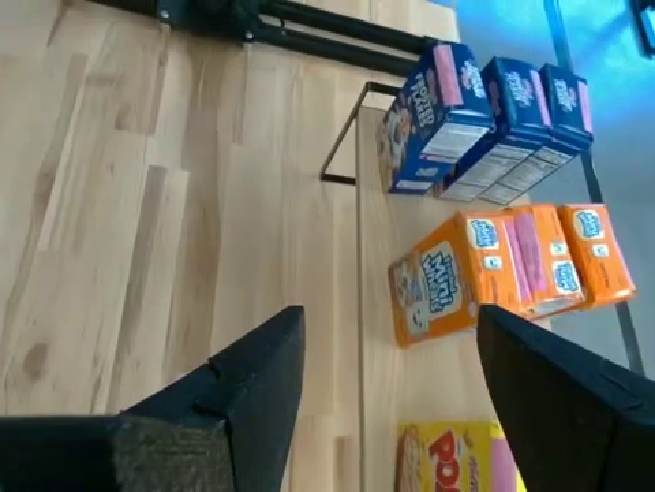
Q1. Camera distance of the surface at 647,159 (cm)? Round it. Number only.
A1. 219

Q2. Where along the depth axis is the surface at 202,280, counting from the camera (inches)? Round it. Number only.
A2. 19

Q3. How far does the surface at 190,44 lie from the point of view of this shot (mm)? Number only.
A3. 602

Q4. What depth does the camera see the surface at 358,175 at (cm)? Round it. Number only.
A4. 43

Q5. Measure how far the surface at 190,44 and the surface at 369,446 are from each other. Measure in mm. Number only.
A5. 545

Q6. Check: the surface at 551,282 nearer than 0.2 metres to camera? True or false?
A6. false

